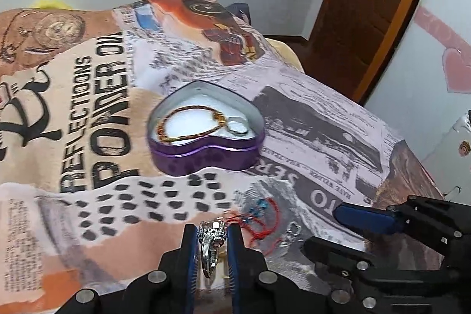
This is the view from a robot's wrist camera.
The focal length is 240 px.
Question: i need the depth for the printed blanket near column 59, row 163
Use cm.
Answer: ~17.6 centimetres

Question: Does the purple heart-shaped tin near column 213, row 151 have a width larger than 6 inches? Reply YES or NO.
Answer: NO

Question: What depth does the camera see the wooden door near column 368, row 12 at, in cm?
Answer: ~119.1 centimetres

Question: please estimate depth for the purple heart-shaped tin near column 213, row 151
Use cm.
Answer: ~18.9 centimetres

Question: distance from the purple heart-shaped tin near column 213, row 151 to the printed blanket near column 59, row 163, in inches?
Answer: ~5.4 inches

